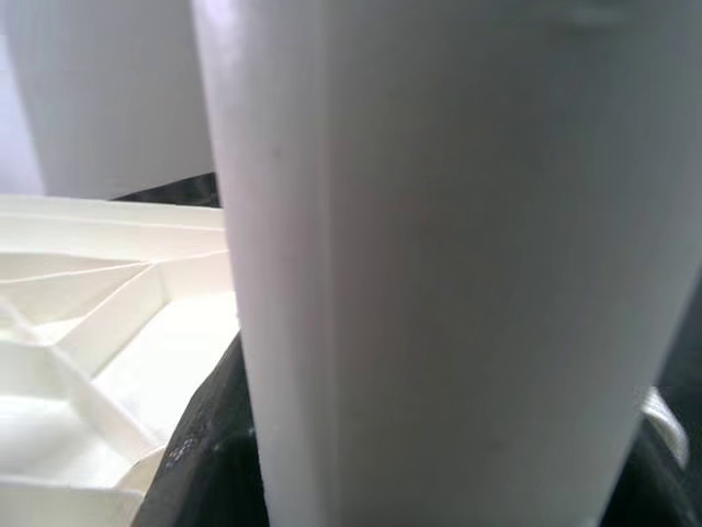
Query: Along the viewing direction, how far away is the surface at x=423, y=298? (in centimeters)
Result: approx. 5.0 cm
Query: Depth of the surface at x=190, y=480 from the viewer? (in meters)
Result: approx. 0.055 m
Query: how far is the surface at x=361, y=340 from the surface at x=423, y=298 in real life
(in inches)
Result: approx. 0.4 in
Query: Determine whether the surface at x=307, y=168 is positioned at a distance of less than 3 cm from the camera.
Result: no
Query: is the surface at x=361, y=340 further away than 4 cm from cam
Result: yes
